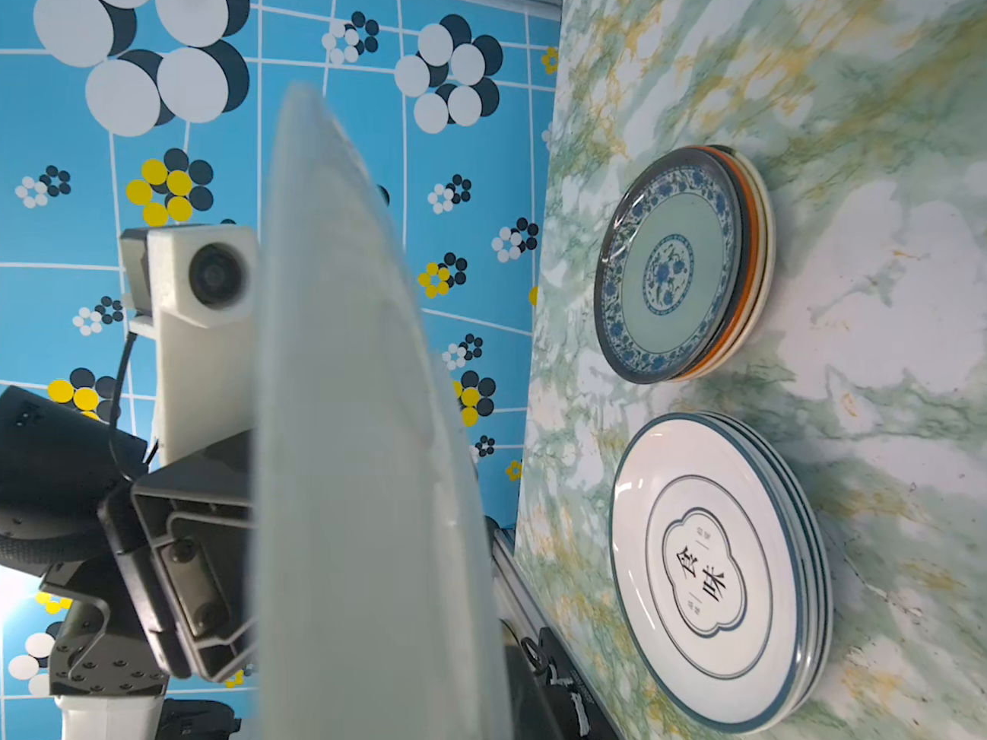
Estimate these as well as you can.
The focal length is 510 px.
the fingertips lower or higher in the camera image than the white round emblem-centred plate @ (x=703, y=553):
Lower.
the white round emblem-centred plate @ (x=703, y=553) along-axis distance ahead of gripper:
203 mm.
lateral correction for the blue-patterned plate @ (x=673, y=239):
Right.
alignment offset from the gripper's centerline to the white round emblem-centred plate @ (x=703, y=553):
Right 172 mm, down 161 mm.
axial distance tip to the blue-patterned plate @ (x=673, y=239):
289 mm.
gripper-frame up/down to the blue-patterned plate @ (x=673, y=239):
Up 17 mm.
